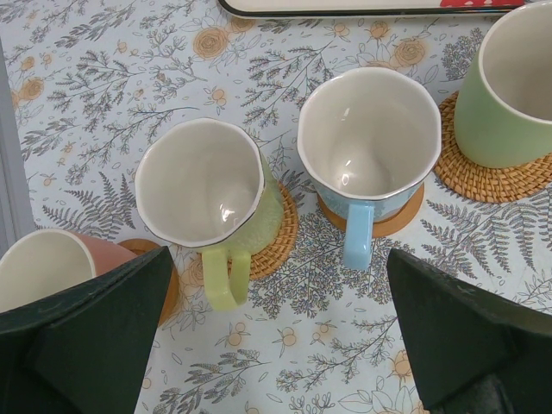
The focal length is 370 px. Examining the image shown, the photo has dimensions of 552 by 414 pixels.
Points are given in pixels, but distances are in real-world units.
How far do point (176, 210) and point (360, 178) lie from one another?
15.7 cm

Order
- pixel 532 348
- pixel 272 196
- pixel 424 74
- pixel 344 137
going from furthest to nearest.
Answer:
pixel 424 74
pixel 344 137
pixel 272 196
pixel 532 348

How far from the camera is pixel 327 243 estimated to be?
0.32 meters

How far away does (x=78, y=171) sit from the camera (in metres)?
0.39

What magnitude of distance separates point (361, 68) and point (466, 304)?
17.0 centimetres

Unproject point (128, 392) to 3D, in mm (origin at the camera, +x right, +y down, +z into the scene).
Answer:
(-44, 56, 110)

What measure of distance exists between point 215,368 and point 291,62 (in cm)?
29.6

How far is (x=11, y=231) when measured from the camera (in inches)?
16.34

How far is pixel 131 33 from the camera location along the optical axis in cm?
42.6

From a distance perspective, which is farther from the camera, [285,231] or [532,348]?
[285,231]

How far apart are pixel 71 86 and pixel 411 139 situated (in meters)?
0.38

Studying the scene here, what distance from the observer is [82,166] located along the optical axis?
395 mm

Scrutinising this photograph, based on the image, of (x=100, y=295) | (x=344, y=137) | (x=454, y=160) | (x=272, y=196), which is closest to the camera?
(x=100, y=295)

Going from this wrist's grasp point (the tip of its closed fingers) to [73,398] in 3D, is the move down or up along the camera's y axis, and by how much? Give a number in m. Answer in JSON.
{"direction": "down", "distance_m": 0.022}

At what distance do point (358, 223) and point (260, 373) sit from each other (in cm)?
17.0

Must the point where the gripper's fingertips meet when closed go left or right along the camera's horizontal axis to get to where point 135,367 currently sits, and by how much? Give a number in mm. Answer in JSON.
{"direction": "left", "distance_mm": 45}

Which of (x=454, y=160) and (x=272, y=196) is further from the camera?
(x=454, y=160)

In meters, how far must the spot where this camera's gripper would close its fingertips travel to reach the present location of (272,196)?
0.11

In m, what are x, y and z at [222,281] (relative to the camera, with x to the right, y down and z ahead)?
(-0.031, 0.044, 0.220)

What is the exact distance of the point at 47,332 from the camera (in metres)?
0.07

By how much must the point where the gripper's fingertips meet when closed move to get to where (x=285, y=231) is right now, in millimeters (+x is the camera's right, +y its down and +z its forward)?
(8, 1, 175)

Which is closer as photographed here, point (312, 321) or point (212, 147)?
point (212, 147)

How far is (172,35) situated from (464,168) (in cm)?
33.1

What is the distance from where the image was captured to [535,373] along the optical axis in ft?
0.20

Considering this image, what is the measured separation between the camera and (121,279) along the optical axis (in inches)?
4.22

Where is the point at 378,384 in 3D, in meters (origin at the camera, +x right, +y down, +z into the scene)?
(0.080, 0.138, 0.284)

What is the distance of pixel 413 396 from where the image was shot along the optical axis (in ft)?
0.91
